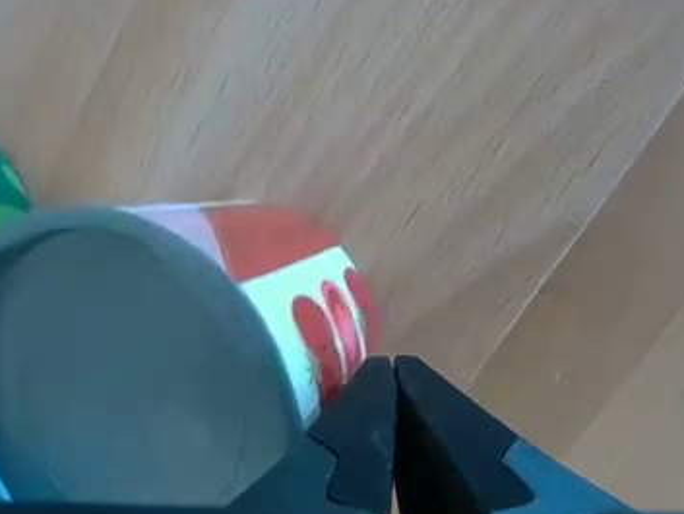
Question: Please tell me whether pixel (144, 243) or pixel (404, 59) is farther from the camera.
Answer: pixel (404, 59)

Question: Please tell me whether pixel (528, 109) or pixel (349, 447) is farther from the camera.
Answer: pixel (528, 109)

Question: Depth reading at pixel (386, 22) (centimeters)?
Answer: 12.8

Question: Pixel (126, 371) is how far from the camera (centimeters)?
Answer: 11.0

